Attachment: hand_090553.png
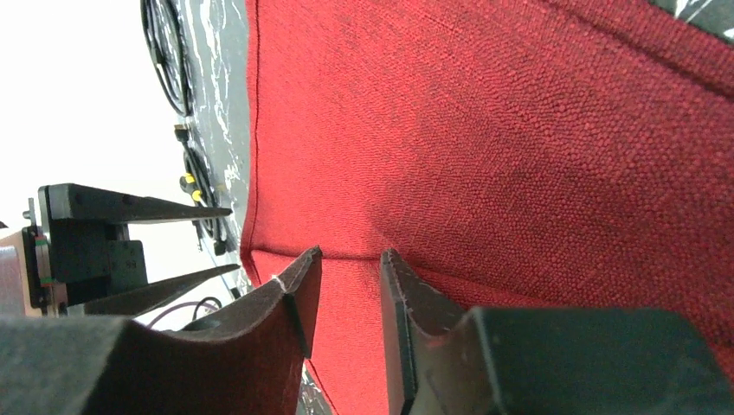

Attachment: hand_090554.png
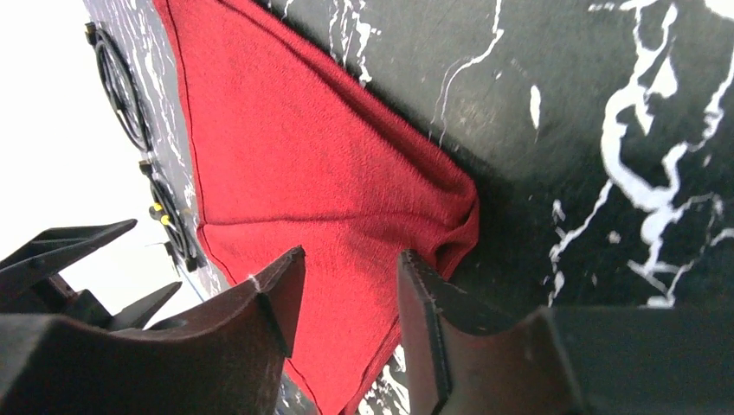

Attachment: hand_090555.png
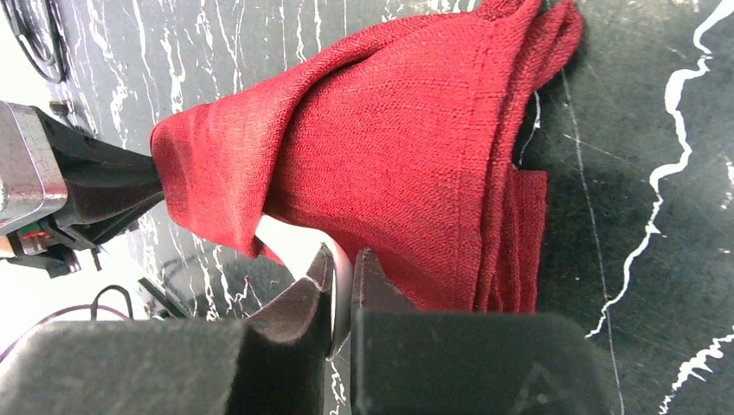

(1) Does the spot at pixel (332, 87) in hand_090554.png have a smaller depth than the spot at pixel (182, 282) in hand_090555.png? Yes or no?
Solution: Yes.
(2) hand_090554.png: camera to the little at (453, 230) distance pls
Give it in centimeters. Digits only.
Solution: 12.5
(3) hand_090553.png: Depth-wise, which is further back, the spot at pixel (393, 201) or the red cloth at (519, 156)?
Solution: spot at pixel (393, 201)
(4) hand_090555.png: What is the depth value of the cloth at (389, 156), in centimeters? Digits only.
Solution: 13.0
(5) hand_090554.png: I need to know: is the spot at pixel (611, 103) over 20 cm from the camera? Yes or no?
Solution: No.
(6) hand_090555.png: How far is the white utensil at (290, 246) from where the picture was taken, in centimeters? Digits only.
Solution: 16.9
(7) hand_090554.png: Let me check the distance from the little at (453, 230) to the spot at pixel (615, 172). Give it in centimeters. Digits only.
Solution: 5.1
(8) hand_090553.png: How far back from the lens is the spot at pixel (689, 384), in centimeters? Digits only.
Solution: 3.0
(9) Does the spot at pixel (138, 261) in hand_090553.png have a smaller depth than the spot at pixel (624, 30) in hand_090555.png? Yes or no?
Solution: No.
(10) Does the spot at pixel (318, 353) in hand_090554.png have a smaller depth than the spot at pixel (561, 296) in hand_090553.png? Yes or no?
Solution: No.
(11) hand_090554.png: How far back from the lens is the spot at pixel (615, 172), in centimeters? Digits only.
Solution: 8.6
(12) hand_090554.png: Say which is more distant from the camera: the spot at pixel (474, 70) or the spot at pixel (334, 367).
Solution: spot at pixel (334, 367)
